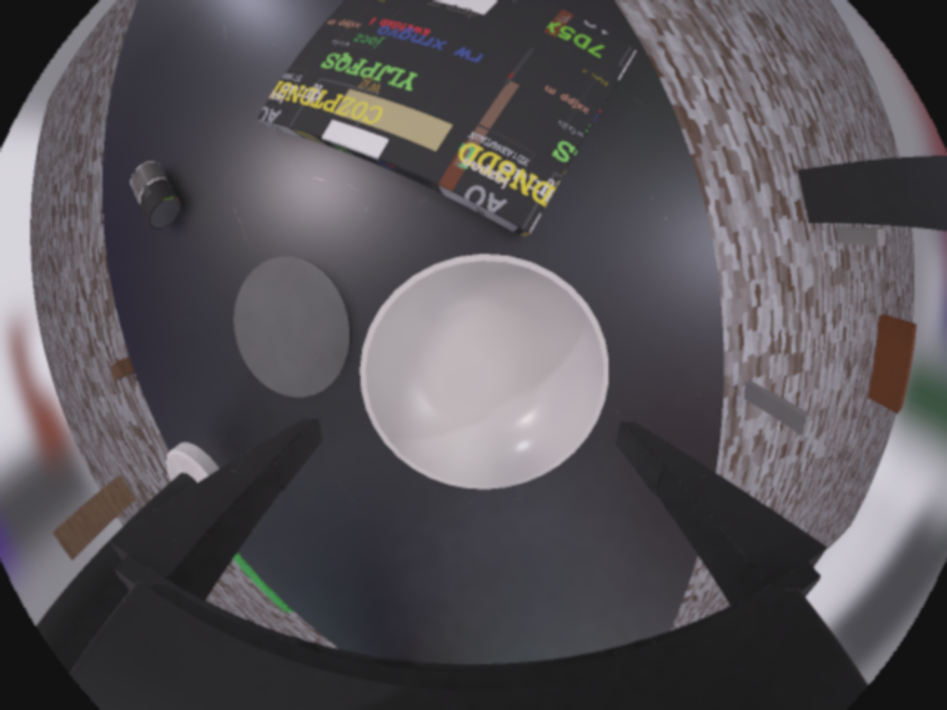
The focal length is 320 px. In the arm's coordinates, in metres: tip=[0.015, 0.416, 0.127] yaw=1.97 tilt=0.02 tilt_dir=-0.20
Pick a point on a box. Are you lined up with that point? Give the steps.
Box: at (455, 95)
Going straight down, the gripper lands at: (472, 355)
Error right in the image ≈ -0.012 m
Error up in the image ≈ 0.156 m
Image right, in the arm's axes = (cos(yaw), sin(yaw)) = (cos(1.97), sin(1.97)) = (-0.389, 0.921)
Image up, in the arm's axes = (-sin(yaw), cos(yaw)) = (-0.921, -0.389)
Move = error right × image right + error up × image up = -0.012 × (-0.389, 0.921) + 0.156 × (-0.921, -0.389) = (-0.139, -0.072) m
Target = tip + move = (0.015, 0.416) + (-0.139, -0.072) = (-0.124, 0.344) m
Length of the move = √((-0.139)² + (-0.072)²) = 0.157 m
Lined up (within 0.02 m)? 0.157 ≥ 0.02, so no
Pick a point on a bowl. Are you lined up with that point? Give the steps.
Bowl: at (484, 372)
Going straight down, the gripper lands at: (472, 355)
Error right in the image ≈ 0.007 m
Error up in the image ≈ -0.011 m
Image right, in the arm's axes = (cos(yaw), sin(yaw)) = (cos(1.97), sin(1.97)) = (-0.389, 0.921)
Image up, in the arm's axes = (-sin(yaw), cos(yaw)) = (-0.921, -0.389)
Move = error right × image right + error up × image up = 0.007 × (-0.389, 0.921) + (-0.011) × (-0.921, -0.389) = (0.007, 0.011) m
Target = tip + move = (0.015, 0.416) + (0.007, 0.011) = (0.022, 0.427) m
Length of the move = √(0.007² + 0.011²) = 0.013 m
Lined up (within 0.02 m)? 0.013 < 0.02, so yes
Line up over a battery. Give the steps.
Battery: at (157, 197)
Going straight down, the gripper lands at: (472, 355)
Error right in the image ≈ -0.248 m
Error up in the image ≈ 0.130 m
Image right, in the arm's axes = (cos(yaw), sin(yaw)) = (cos(1.97), sin(1.97)) = (-0.389, 0.921)
Image up, in the arm's axes = (-sin(yaw), cos(yaw)) = (-0.921, -0.389)
Move = error right × image right + error up × image up = -0.248 × (-0.389, 0.921) + 0.130 × (-0.921, -0.389) = (-0.023, -0.279) m
Target = tip + move = (0.015, 0.416) + (-0.023, -0.279) = (-0.008, 0.137) m
Length of the move = √((-0.023)² + (-0.279)²) = 0.280 m
Already lined up (within 0.02 m)? 0.280 ≥ 0.02, so no
